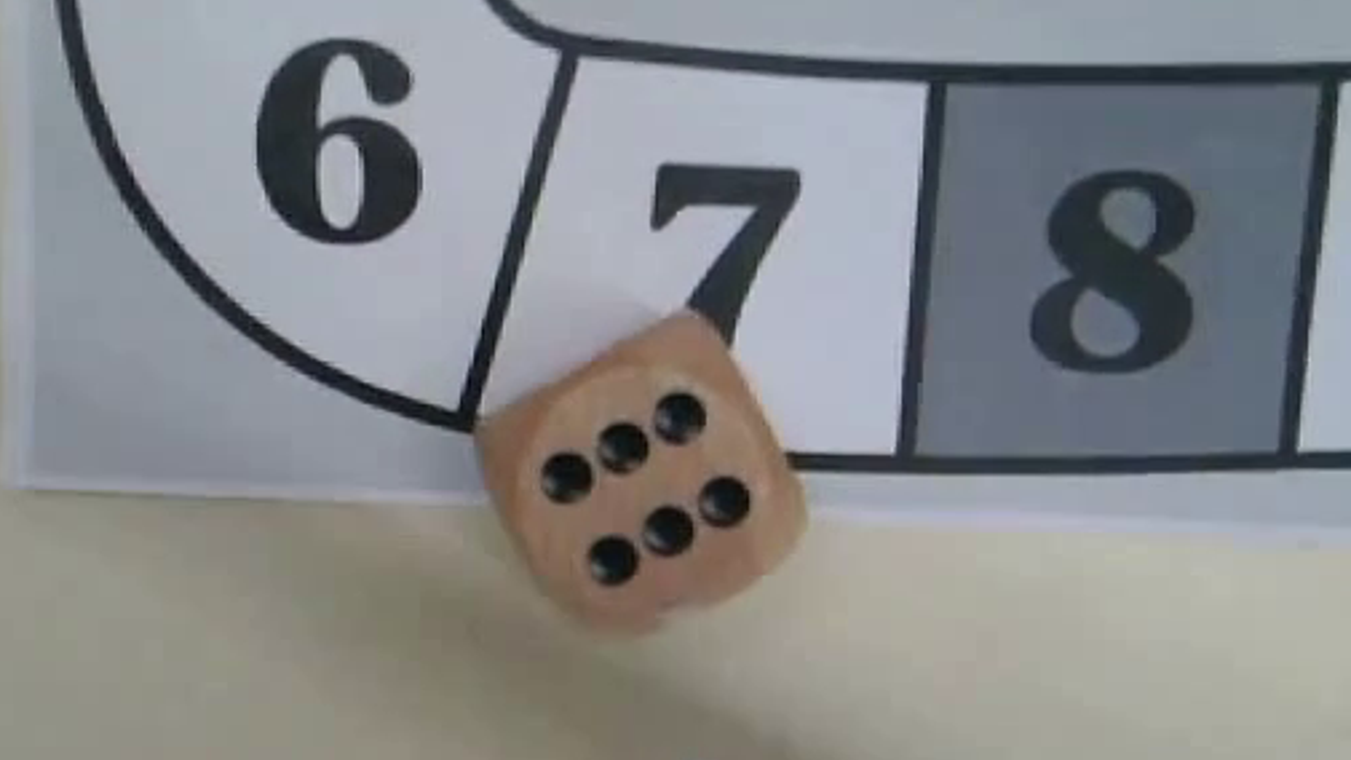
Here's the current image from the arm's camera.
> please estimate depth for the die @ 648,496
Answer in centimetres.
I'd estimate 13.4 centimetres.
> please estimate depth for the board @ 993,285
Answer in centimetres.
I'd estimate 16.0 centimetres.
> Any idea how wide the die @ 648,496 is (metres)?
0.029 metres or so.
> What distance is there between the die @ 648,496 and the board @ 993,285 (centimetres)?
roughly 5.6 centimetres
